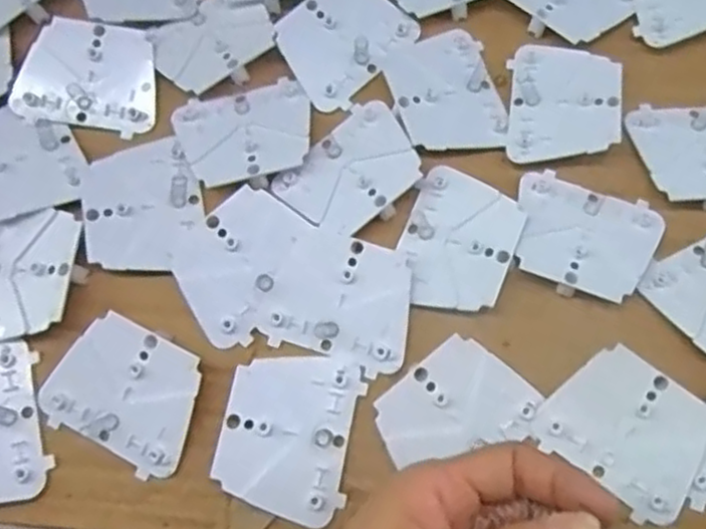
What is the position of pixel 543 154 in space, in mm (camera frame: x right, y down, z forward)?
(112, -65, 407)

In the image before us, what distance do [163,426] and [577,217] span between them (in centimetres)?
25.1

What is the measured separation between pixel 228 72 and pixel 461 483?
0.904ft

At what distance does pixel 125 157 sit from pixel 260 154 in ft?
0.262

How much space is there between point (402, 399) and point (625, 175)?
0.183 meters

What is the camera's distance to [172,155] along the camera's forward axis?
42.9 centimetres

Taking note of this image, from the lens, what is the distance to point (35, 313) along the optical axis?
41.0 centimetres

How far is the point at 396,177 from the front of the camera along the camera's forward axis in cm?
40.9

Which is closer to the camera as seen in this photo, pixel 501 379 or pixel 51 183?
pixel 501 379

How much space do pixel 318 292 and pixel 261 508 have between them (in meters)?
0.112

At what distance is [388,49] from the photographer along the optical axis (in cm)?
43.9

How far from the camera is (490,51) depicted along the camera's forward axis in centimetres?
43.6

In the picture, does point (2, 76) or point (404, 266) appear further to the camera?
point (2, 76)

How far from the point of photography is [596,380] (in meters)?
0.371

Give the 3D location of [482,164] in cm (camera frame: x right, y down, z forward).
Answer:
(7.8, -6.0, 41.8)

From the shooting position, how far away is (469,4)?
43.6 cm

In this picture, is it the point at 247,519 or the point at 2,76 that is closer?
the point at 247,519

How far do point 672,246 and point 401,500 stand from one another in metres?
0.220

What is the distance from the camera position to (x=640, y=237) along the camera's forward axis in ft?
1.287

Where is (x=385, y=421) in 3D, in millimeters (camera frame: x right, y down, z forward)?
(18, 79, 377)

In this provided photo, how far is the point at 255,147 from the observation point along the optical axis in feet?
1.399
